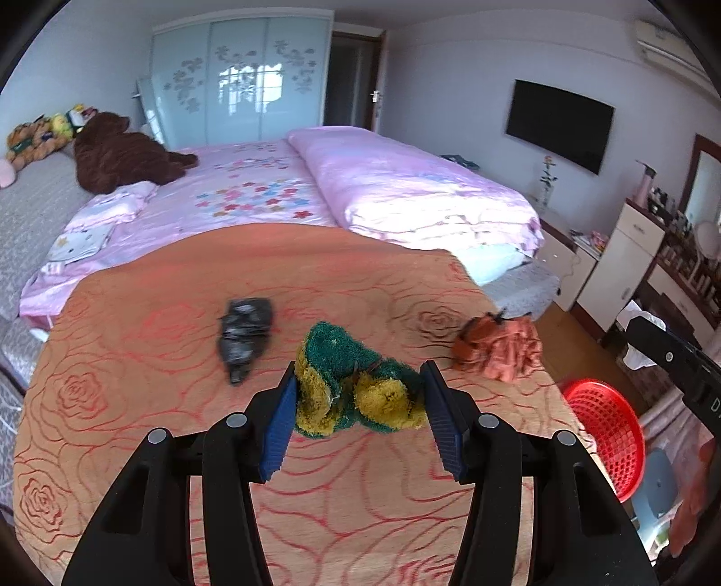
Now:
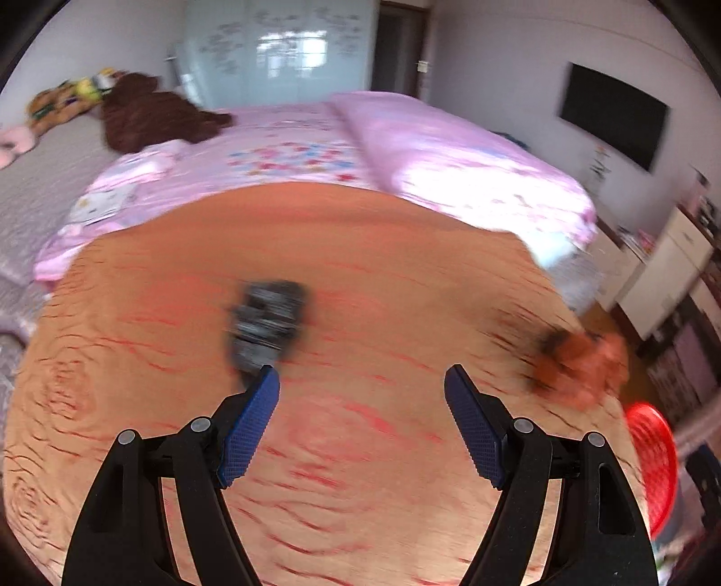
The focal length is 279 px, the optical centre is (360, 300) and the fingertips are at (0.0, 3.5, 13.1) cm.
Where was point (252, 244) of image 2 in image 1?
[227, 278]
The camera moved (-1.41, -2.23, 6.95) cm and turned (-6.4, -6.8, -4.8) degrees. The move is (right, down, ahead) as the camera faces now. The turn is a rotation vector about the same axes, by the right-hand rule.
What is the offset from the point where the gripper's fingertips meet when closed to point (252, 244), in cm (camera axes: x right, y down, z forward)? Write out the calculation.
Same point in image 1: (227, 278)
Lens distortion: too large to triangulate
Estimated depth ≈ 25.6 cm
Right of the camera ≈ -10.6 cm
Down from the camera ≈ -5.5 cm
From the fingertips = (right, down, depth) - fingertips = (-10.6, -5.5, 25.6) - (0.0, 3.5, 13.1) = (-10.6, -9.0, 12.5) cm
Is that point where the fingertips would close? no
